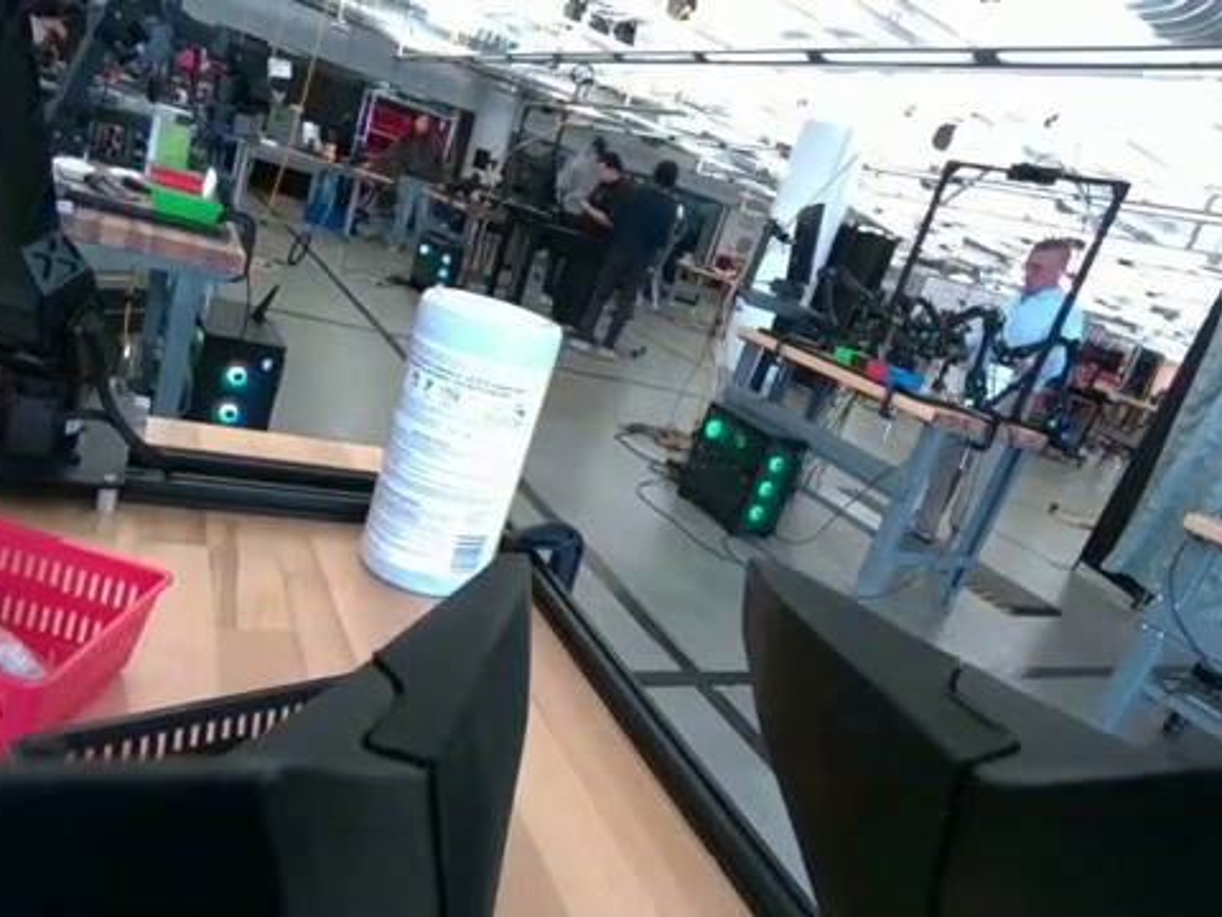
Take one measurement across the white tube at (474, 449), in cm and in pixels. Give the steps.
True size ≈ 9.6 cm
Edges: (394, 430), (522, 461)
Size in the image = sqrt((522 - 394)^2 + (461 - 430)^2) = 132 px
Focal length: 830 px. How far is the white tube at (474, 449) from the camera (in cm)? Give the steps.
Depth = focal length * true size / size in the image = 830 * 9.6 / 132 = 60.4 cm
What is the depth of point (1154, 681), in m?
2.762
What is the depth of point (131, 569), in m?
0.436
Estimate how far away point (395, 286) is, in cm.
493.8
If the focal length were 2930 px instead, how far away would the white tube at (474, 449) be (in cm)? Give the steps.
Depth = focal length * true size / size in the image = 2930 * 9.6 / 132 = 213.1 cm
